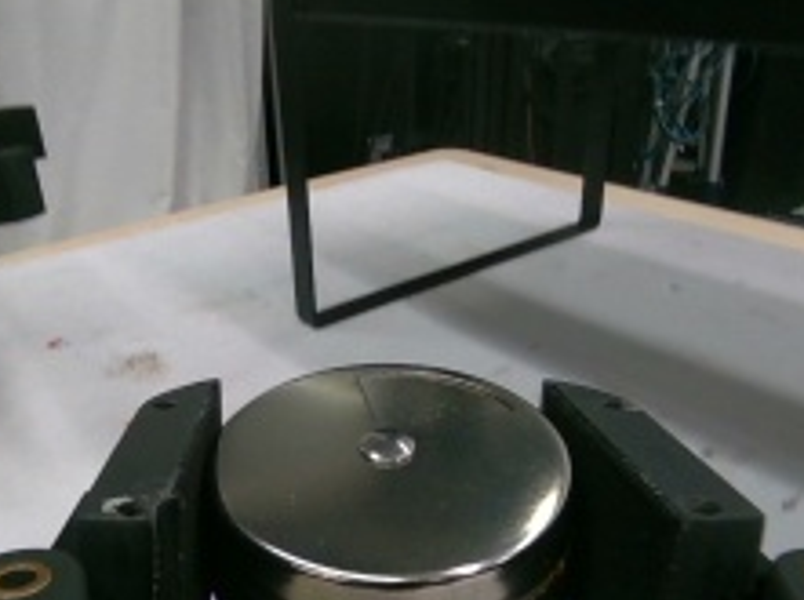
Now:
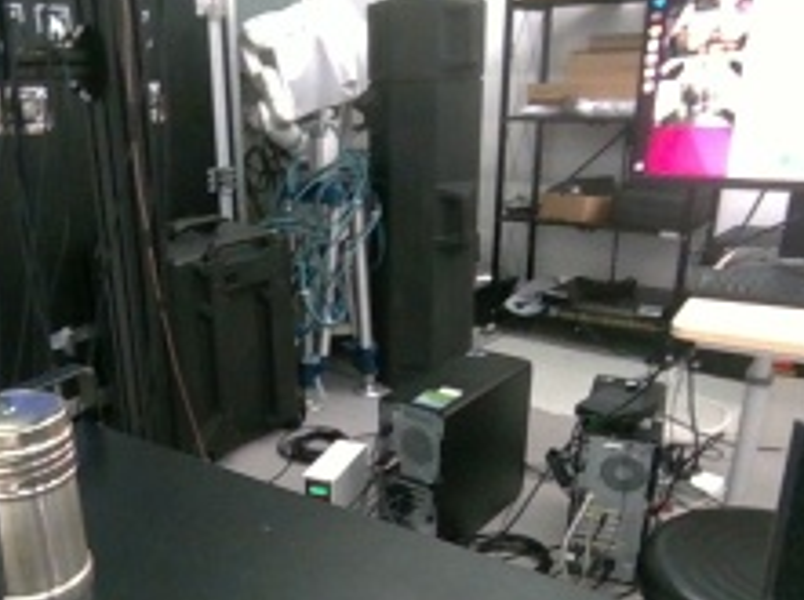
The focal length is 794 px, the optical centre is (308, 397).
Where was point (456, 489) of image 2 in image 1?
out of view
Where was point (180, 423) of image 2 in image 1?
hidden
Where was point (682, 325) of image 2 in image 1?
out of view
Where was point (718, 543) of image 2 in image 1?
out of view
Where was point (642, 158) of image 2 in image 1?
out of view
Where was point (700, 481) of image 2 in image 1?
out of view
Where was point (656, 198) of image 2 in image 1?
out of view
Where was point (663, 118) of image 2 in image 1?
out of view
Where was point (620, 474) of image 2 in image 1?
out of view
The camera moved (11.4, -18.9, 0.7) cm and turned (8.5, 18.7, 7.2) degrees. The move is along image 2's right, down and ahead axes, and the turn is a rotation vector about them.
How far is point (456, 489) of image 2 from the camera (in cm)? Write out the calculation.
Same point in image 1: out of view, so can't triangulate
Depth by eye ~ 171.8 cm
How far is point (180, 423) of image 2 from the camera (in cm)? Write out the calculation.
Same point in image 1: hidden, so can't triangulate
Depth by eye ~ 150.7 cm
